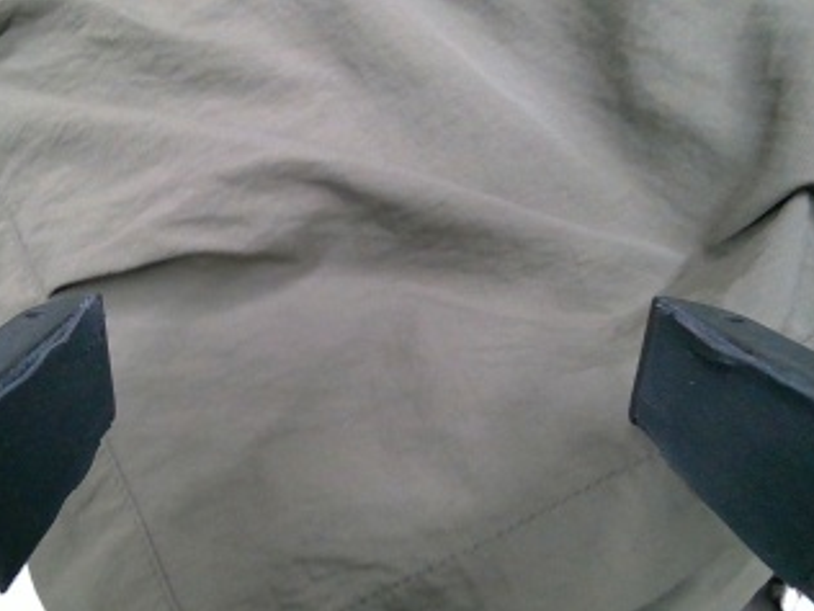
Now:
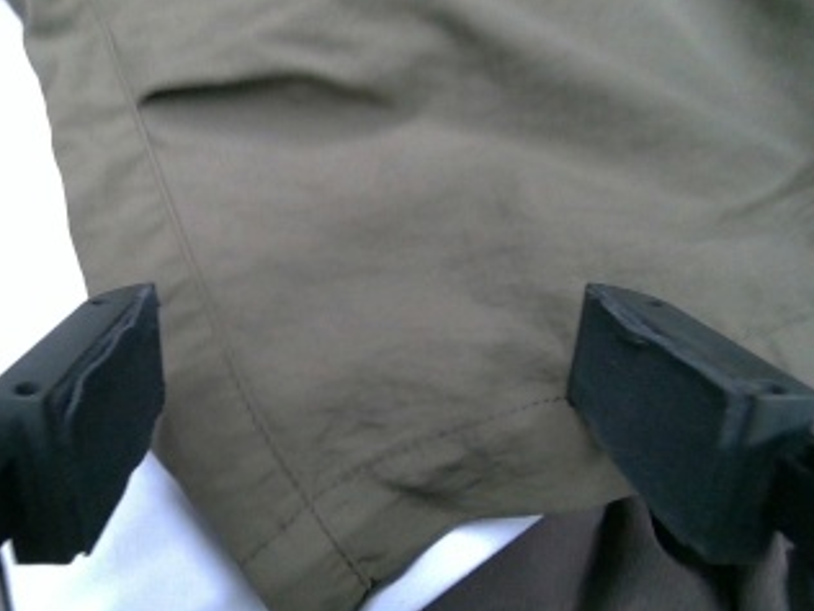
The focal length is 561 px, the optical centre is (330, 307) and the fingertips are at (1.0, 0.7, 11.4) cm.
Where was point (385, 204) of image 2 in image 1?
[294, 361]
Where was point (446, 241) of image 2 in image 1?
[355, 391]
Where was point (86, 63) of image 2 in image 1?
out of view
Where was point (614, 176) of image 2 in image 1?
[516, 302]
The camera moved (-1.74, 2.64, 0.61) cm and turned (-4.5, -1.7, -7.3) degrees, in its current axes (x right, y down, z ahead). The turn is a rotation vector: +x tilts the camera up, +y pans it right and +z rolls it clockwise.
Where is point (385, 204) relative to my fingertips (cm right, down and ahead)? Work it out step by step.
Same point in image 1: (294, 361)
Lens distortion: small
With the camera's turn undone = (294, 361) rotated by (4.5, 1.7, 7.3) degrees = (307, 313)
Disparity in y = 313 − 204 = 109 px
Pixels from centre = 313 − 307 = 6 px
Depth = (focal length × move down − pixels from centre × move ahead) / disparity = (561 × 2.64 − 6 × 0.61) / 109 = (1481.04 − 3.66) / 109 = 1477.38 / 109 = 13.6 cm
Right of the camera = (x − centre x) × depth / focal length = (385 − 330) × 13.6 / 561 = 1.3 cm
Down from the camera = (y − centre y) × depth / focal length = (204 − 307) × 13.6 / 561 = -2.5 cm
From the fingertips = (right, down, depth) − fingertips = (1.3, -2.5, 13.6) − (1.0, 0.7, 11.4) = (0.3, -3.2, 2.2) cm
Between the fingers? no
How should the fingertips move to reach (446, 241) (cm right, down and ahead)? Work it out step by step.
Same point in image 1: (355, 391)
Lens distortion: small
With the camera's turn undone = (355, 391) rotated by (4.5, 1.7, 7.3) degrees = (363, 350)
Disparity in y = 350 − 241 = 109 px
Pixels from centre = 350 − 307 = 43 px
Depth = (focal length × move down − pixels from centre × move ahead) / disparity = (561 × 2.64 − 43 × 0.61) / 109 = (1481.04 − 26.23) / 109 = 1454.81 / 109 = 13.3 cm
Right of the camera = (x − centre x) × depth / focal length = (446 − 330) × 13.3 / 561 = 2.8 cm
Down from the camera = (y − centre y) × depth / focal length = (241 − 307) × 13.3 / 561 = -1.6 cm
From the fingertips = (right, down, depth) − fingertips = (2.8, -1.6, 13.3) − (1.0, 0.7, 11.4) = (1.8, -2.3, 1.9) cm
Between the fingers? no
